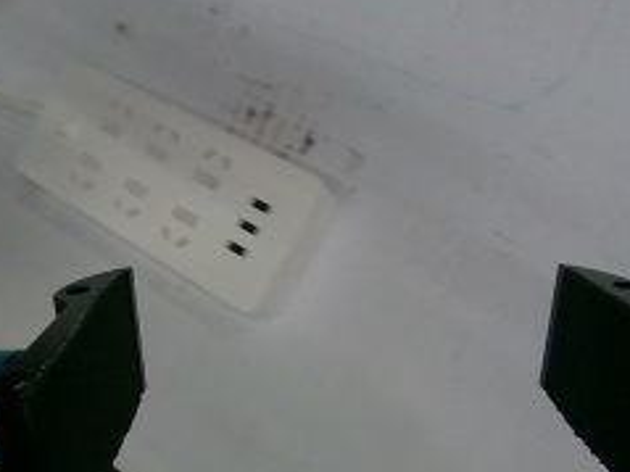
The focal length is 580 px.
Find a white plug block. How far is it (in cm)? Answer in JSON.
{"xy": [212, 204], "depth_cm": 33.7}
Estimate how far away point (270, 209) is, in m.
0.324
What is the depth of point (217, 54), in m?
0.385
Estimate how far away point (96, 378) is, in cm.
8.6
